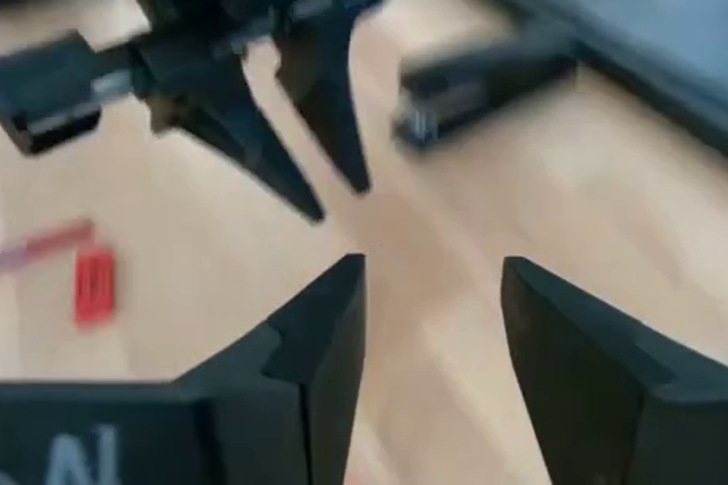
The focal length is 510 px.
the red eraser at [94, 260] from gripper fingertips:
27.5 cm
